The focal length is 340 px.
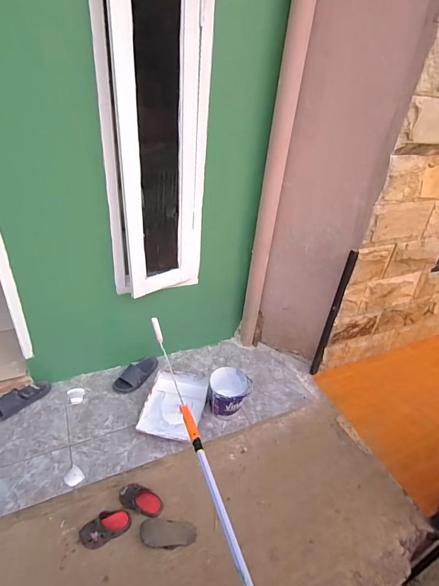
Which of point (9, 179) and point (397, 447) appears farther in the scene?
point (397, 447)

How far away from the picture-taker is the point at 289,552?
1.194 metres

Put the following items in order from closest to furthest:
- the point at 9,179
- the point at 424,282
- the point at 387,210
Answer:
the point at 9,179 → the point at 387,210 → the point at 424,282

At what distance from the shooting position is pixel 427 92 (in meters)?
1.185

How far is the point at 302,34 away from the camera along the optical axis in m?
1.275

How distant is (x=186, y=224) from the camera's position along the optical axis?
5.055ft

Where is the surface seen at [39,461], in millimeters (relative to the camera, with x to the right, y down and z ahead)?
(-710, 668, 1340)

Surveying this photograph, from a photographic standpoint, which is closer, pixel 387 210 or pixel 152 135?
pixel 152 135

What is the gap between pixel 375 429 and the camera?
1718 mm

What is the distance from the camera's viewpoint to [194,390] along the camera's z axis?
1.619 metres

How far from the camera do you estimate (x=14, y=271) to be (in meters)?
1.345

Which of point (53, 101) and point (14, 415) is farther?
point (14, 415)

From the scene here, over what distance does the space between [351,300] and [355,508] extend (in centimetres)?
88.6

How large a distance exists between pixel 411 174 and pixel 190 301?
1.160m

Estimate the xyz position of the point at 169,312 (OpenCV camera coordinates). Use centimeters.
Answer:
(-26.8, 10.6, 181.5)

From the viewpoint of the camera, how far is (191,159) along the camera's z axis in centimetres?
139.6

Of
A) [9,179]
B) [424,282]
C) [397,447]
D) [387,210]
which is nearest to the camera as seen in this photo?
[9,179]

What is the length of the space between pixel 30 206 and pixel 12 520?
1143 millimetres

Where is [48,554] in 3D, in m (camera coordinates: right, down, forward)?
(-0.583, 0.894, 1.156)

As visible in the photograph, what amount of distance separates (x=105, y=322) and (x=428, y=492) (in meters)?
1.643

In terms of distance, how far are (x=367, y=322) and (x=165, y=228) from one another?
3.810ft

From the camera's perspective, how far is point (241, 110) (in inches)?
56.16

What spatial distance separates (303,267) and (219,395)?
2.448 ft
